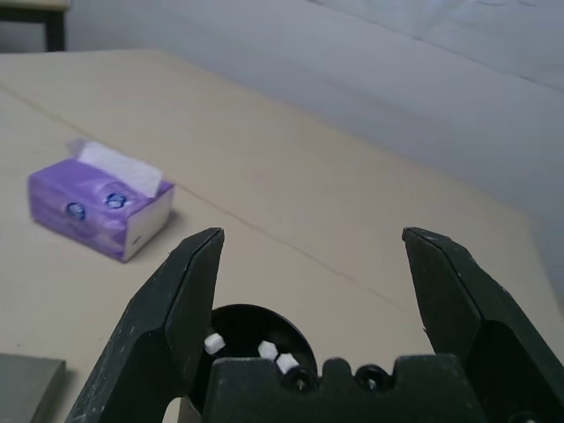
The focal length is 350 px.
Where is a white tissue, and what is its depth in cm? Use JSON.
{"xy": [136, 174], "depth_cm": 37.1}
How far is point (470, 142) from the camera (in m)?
1.25
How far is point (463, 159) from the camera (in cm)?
129.4
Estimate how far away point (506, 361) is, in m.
0.07
